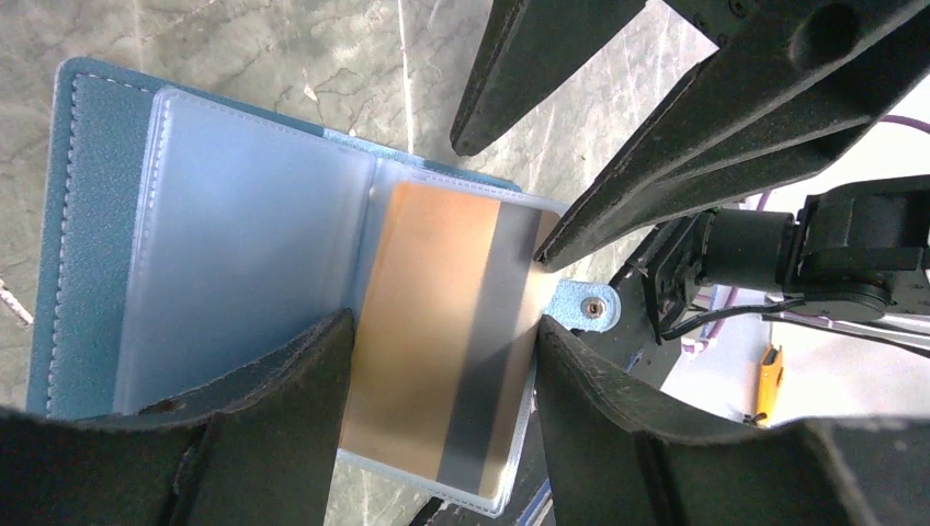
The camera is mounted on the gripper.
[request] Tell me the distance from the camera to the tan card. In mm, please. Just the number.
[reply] 142
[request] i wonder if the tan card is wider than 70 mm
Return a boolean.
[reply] false
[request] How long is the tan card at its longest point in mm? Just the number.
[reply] 84
